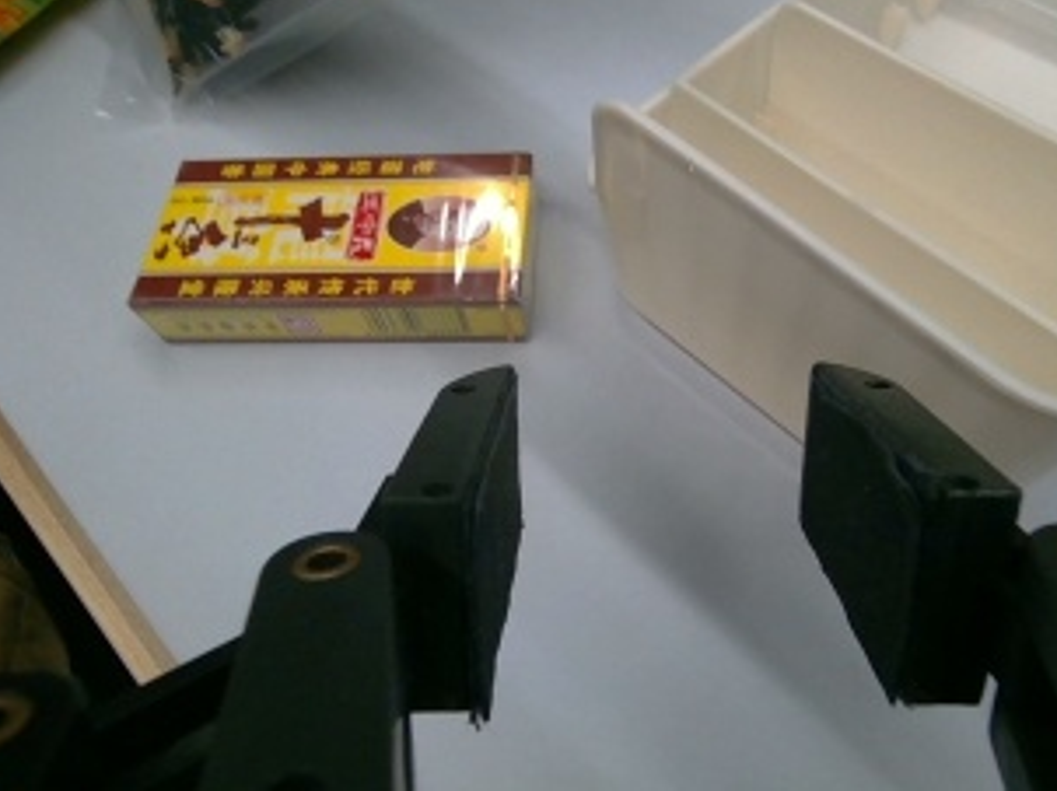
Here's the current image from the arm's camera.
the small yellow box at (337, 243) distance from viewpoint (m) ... 0.234
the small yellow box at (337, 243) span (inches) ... 4.8
